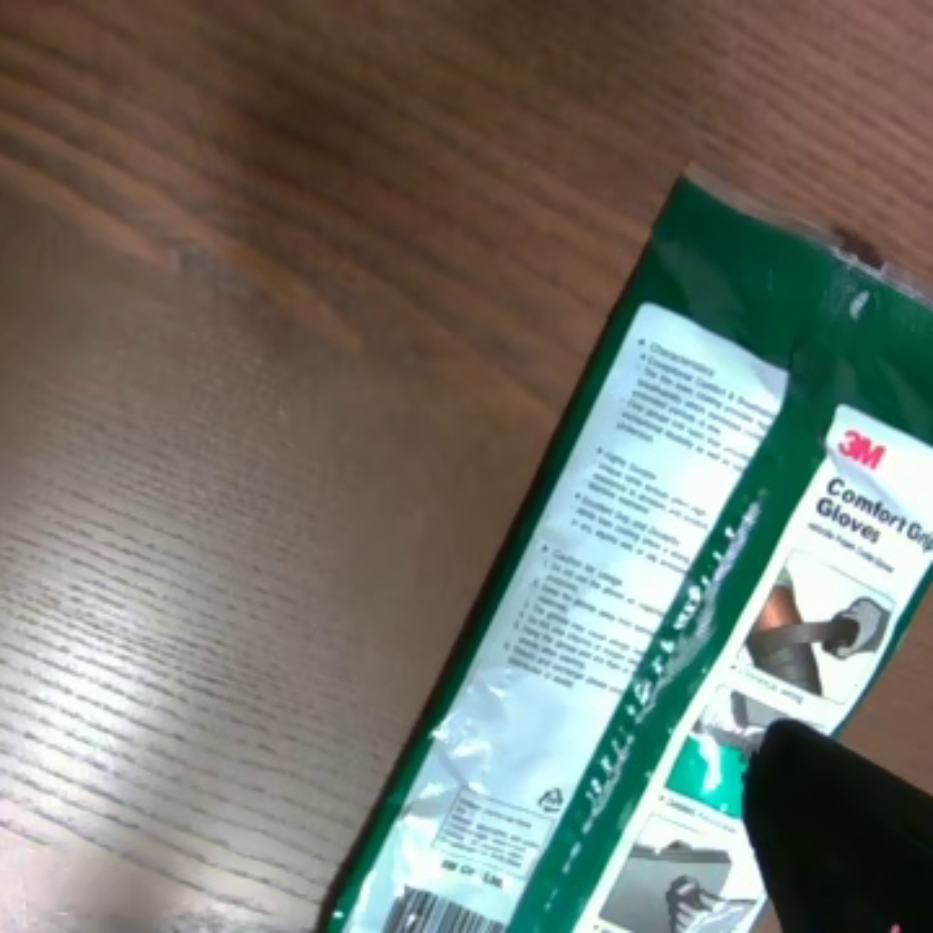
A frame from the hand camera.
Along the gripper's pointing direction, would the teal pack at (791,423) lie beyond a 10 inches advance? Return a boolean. false
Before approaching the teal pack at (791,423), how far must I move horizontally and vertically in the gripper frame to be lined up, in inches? right 5.1, down 1.1
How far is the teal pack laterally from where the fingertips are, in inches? right 5.1
